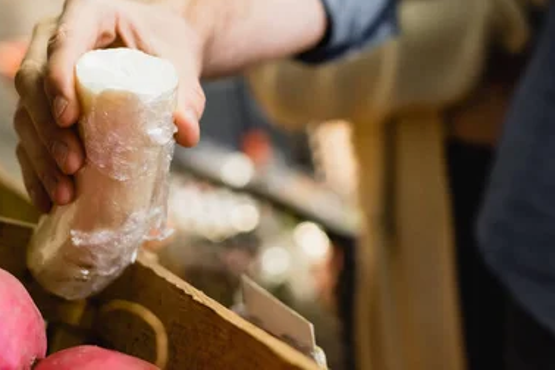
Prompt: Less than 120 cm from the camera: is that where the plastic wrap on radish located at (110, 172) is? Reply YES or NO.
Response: YES

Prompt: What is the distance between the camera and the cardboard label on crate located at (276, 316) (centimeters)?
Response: 88.7 cm, roughly.

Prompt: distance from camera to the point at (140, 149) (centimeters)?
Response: The depth is 87.7 cm.

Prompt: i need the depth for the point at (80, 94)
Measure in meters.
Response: Close to 0.863 m.

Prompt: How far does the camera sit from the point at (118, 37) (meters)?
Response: About 0.956 m from the camera.

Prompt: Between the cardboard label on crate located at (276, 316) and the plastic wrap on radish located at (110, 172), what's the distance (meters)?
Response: About 0.137 m.

